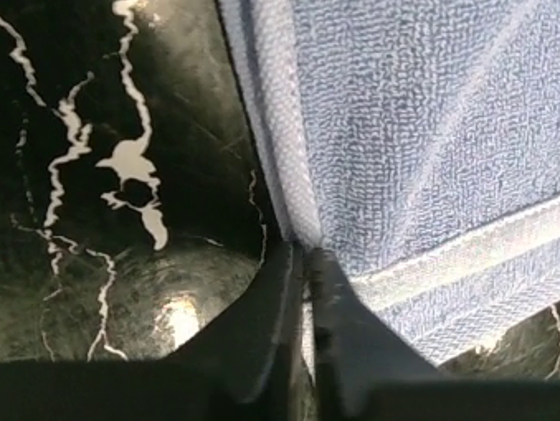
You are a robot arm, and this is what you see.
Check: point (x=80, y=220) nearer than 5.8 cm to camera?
no
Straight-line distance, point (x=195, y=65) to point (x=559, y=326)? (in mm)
That's roughly 169 mm.
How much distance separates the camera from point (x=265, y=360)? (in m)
Point (x=265, y=360) sits about 0.083 m away.
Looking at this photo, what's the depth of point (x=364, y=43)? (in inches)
That's 5.0 in.
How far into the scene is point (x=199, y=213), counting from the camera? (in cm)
13.9 cm.
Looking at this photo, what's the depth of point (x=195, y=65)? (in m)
Somewhere near 0.122 m.
